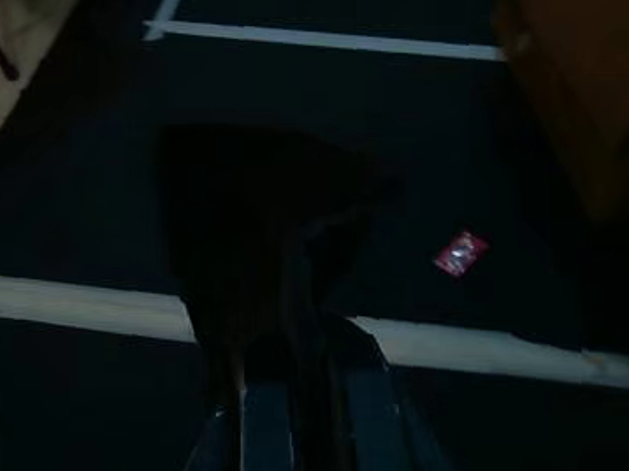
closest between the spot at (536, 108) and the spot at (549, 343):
spot at (549, 343)
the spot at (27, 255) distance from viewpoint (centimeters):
102.7
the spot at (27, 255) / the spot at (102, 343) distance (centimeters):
21.0
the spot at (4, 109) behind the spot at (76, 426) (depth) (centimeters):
38.6
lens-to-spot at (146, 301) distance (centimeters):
96.5
